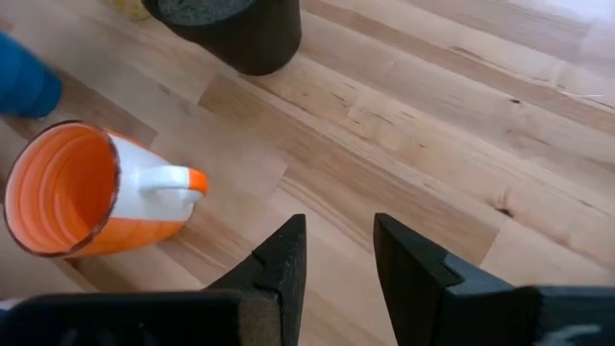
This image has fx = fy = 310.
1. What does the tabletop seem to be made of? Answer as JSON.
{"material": "wood"}
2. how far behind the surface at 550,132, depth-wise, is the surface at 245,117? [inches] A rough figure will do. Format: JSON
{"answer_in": 2}
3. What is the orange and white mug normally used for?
It is normally used for holding drinks.
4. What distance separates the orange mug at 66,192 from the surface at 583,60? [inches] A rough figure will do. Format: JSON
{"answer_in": 16}
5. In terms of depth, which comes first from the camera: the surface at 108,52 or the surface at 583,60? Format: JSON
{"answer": "surface at 583,60"}
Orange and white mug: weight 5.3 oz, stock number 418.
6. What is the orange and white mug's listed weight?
The orange and white mug's listed weight is 5.3 oz.
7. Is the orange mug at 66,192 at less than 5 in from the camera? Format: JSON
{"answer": false}
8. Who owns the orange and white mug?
Can't tell from the photo.
